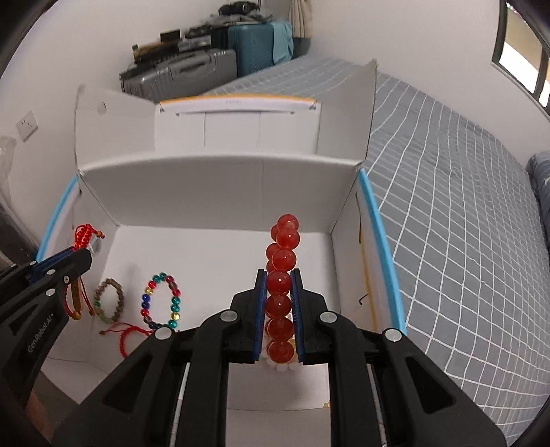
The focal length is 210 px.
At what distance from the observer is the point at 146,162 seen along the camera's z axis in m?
0.173

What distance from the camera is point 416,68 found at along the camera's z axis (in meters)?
0.650

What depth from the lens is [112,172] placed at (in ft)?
0.576

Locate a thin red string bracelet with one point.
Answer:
(125, 331)

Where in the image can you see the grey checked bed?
(463, 213)

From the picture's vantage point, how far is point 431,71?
0.611 m

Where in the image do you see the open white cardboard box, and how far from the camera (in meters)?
(220, 192), 0.214 meters

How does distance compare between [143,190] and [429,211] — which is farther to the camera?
[429,211]

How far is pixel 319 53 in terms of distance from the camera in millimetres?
889

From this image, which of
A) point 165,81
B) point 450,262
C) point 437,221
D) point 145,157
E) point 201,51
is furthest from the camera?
point 201,51

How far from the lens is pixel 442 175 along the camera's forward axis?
420 mm

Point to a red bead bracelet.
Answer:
(283, 254)

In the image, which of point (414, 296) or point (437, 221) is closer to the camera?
point (414, 296)

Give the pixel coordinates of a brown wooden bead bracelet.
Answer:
(110,299)

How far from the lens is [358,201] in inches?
7.34

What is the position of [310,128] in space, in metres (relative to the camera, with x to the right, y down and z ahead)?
(0.058, -0.185, 0.376)

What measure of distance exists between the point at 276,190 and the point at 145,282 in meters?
0.197

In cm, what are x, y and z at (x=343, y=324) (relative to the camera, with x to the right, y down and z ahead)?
(2.3, 3.7, 7.0)

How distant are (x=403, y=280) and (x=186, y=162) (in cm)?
29.4

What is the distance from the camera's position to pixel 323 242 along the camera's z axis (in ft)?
0.887

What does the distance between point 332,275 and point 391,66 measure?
1.086 m

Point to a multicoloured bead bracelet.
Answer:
(161, 299)

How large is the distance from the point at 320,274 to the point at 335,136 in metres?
0.190
